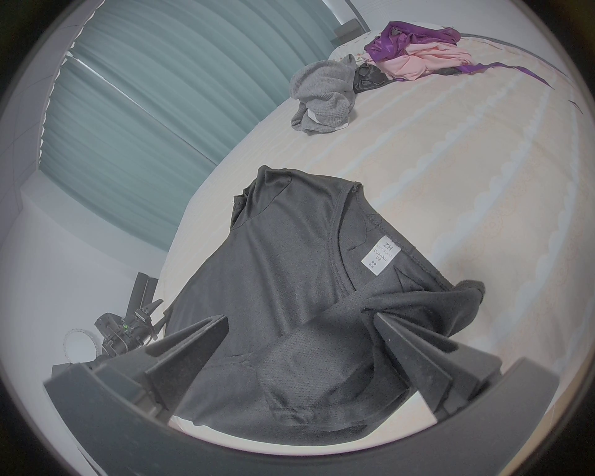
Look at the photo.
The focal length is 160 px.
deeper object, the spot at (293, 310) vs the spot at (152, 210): The spot at (152, 210).
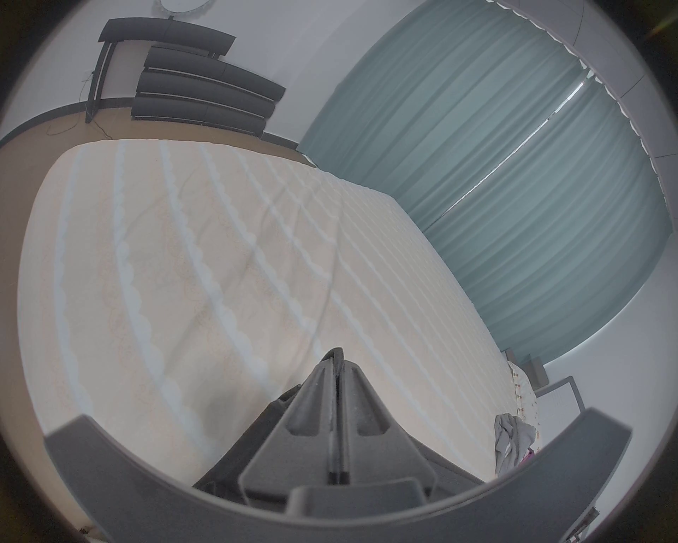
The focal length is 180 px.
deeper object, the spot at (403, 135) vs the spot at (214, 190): The spot at (403, 135).
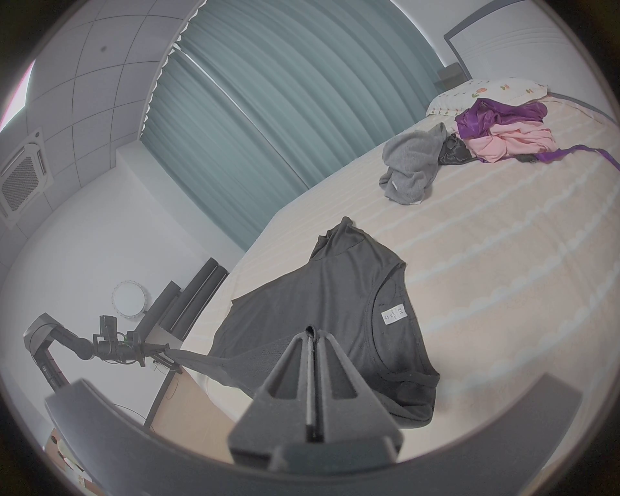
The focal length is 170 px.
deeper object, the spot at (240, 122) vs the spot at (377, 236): The spot at (240, 122).
